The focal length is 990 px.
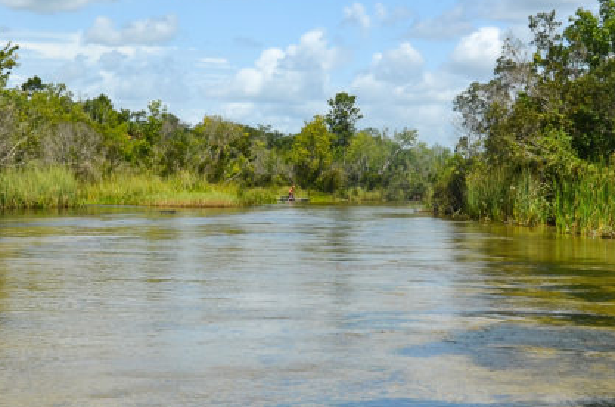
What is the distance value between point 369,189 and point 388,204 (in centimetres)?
691

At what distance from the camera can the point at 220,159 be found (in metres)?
46.3

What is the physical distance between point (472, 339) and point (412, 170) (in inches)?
1988

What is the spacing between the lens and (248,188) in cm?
4677

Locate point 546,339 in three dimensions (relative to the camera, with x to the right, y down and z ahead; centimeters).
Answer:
(178, 102, 770)

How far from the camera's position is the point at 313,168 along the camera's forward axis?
5742 centimetres

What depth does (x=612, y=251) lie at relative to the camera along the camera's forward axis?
59.2ft

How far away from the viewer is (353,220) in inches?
1156

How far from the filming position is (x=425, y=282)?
11.8 m

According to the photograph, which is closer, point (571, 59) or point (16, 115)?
point (571, 59)

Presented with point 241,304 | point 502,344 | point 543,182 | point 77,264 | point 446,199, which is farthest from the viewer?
point 446,199

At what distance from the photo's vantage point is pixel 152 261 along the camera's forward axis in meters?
13.8

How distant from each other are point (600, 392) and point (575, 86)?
23.1m

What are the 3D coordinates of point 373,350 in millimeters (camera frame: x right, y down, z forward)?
(447, 1013, 6974)

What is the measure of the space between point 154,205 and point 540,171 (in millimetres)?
17283

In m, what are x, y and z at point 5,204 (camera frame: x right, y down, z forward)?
(-10.08, 0.03, 32.18)

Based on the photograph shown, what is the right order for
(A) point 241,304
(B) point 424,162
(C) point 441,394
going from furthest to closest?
(B) point 424,162 > (A) point 241,304 > (C) point 441,394

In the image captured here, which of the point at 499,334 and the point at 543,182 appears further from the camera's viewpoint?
the point at 543,182

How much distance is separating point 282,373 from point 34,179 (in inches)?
1131

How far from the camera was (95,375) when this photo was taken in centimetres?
582

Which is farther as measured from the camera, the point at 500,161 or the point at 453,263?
the point at 500,161

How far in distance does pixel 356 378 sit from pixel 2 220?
839 inches

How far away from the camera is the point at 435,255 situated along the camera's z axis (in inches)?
628
